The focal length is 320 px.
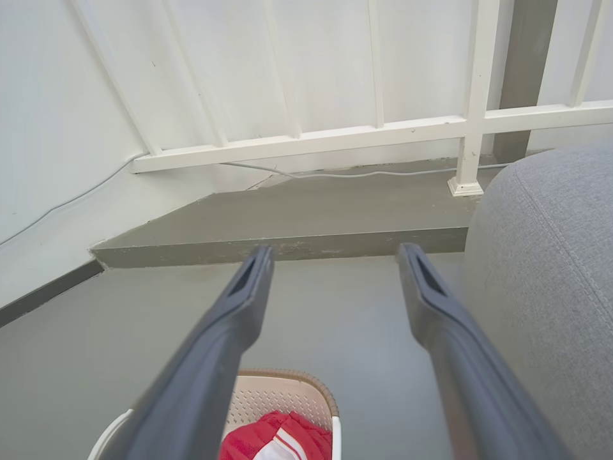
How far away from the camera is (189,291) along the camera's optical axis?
2.537 feet

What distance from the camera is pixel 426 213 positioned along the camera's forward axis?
697 mm

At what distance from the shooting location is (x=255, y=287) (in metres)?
0.088

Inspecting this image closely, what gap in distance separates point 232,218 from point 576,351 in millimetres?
762

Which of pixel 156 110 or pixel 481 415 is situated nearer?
pixel 481 415

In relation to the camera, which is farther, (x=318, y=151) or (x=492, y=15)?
(x=318, y=151)

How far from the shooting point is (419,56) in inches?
30.11

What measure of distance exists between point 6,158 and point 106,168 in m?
0.193

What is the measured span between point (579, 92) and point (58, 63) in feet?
3.499

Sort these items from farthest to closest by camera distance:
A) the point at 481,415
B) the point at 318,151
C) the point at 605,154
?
the point at 318,151, the point at 605,154, the point at 481,415

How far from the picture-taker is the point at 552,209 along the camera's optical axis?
0.286m

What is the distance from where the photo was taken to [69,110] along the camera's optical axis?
28.48 inches

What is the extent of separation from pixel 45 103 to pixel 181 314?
0.549 meters

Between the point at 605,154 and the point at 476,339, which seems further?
the point at 605,154

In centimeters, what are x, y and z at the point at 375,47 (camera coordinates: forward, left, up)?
(58.4, -13.3, 34.6)

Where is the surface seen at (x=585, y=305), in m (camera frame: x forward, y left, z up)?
(0.217, -0.207, -0.056)

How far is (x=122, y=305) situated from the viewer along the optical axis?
78.1 cm

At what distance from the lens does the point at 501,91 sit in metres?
0.799

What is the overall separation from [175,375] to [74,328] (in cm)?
89.2

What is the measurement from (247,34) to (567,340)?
88.9cm

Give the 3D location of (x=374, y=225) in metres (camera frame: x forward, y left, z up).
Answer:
(0.703, -0.156, 0.010)

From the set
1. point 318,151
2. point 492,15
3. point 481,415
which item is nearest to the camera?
point 481,415

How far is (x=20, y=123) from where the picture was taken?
686 millimetres
